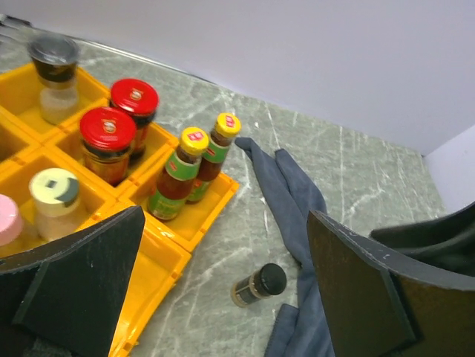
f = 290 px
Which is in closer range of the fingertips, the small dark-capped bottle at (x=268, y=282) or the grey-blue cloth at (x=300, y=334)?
small dark-capped bottle
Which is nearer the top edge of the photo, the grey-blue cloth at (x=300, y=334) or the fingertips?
The fingertips
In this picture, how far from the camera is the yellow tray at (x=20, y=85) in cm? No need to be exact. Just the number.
43
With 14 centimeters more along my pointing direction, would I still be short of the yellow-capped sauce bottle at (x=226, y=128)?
Yes
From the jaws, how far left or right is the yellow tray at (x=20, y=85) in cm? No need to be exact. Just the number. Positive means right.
-32
